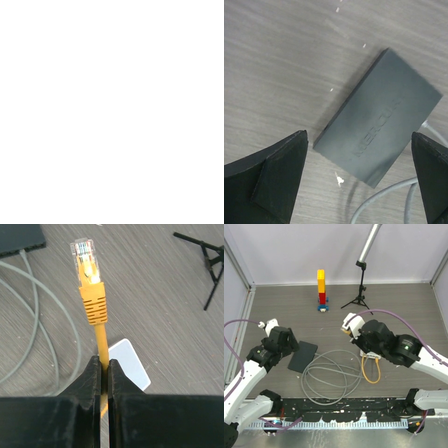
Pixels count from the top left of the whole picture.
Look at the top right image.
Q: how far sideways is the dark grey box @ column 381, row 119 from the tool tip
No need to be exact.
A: 28 millimetres right
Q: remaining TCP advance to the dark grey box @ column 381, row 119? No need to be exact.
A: ~79 millimetres
